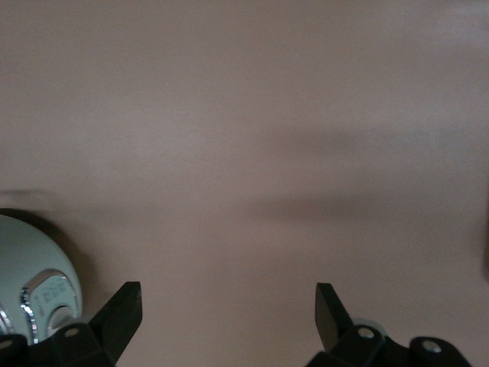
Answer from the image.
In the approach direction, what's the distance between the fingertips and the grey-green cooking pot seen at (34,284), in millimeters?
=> 172mm or so.
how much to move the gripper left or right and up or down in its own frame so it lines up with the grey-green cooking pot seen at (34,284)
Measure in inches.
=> It's 9.3in left and 2.6in down in the gripper's frame.
